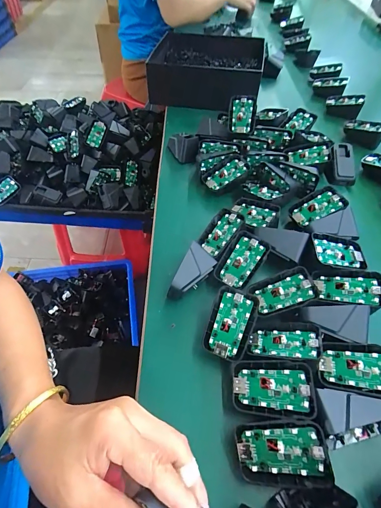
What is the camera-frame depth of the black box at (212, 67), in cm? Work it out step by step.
Edge pixels: (146, 67), (261, 76)
Real size parallel to the image plane ≈ 26.3 cm
Apparent size = sqrt((261 - 146)^2 + (76 - 67)^2) = 115 px
Focal length ≈ 290 px
Depth = focal length * real size / apparent size = 290 * 26.3 / 115 = 66.3 cm
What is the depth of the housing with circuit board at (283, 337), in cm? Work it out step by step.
Edge pixels: (247, 339), (321, 343)
Real size parallel to the image plane ≈ 7.6 cm
Apparent size = sqrt((321 - 247)^2 + (343 - 339)^2) = 74 px
Depth = focal length * real size / apparent size = 290 * 7.6 / 74 = 29.8 cm
